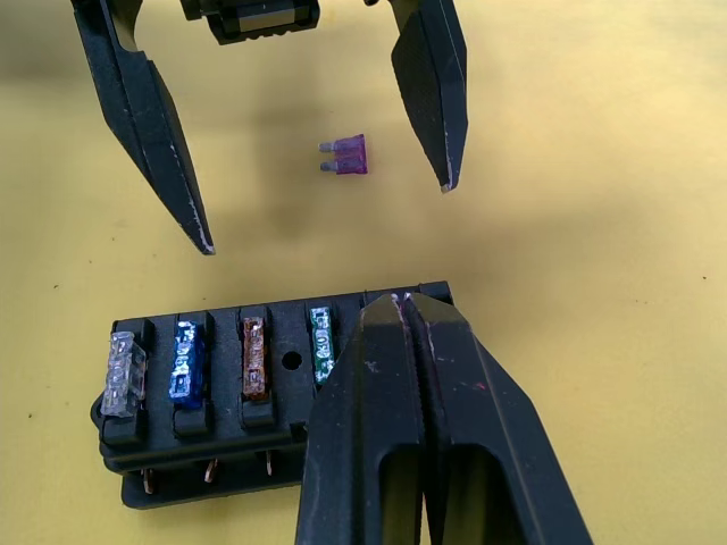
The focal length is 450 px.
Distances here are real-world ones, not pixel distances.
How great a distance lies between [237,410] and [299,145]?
0.386ft

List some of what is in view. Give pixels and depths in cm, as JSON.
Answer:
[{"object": "purple fuse", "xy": [347, 154], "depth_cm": 17.8}]

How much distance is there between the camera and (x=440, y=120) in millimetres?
133

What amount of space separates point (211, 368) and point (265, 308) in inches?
0.82

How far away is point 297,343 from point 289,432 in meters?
0.023

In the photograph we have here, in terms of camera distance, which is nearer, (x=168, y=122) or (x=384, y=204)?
(x=168, y=122)

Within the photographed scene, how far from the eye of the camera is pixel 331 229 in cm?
17.0

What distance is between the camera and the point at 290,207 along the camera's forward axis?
0.173 m

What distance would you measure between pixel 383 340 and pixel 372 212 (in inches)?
4.22

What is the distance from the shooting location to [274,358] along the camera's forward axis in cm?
11.6

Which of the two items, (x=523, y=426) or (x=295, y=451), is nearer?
(x=523, y=426)

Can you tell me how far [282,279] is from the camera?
157 mm

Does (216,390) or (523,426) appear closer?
(523,426)

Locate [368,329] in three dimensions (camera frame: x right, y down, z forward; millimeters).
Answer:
(1, 10, 76)

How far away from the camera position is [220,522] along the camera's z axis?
0.403 ft

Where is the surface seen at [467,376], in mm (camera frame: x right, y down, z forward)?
(16, 16, 67)

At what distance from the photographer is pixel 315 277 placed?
158mm

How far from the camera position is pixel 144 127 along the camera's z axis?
11.3cm
